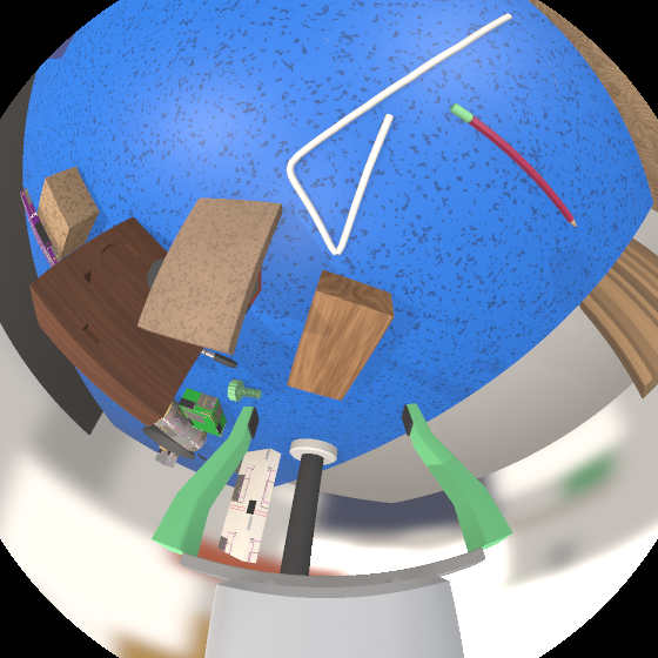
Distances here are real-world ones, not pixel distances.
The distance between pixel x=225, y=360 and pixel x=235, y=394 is 1.9 inches.
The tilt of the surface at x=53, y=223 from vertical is 90 deg.
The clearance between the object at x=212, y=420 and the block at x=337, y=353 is 7.1 inches.
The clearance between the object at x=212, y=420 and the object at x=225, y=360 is 4.3 inches.
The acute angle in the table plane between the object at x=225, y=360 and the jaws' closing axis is 24 deg.
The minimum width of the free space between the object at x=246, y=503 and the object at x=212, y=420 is 4.7 inches.
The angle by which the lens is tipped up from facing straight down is 41 deg.
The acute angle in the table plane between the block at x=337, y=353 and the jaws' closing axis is 72 deg.
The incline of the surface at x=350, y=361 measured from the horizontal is 0 deg.
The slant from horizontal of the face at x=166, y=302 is 58 deg.
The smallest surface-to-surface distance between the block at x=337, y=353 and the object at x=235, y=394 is 2.8 inches.
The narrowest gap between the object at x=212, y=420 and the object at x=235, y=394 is 2.6 inches.
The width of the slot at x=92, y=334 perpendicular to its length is 0.3 inches.
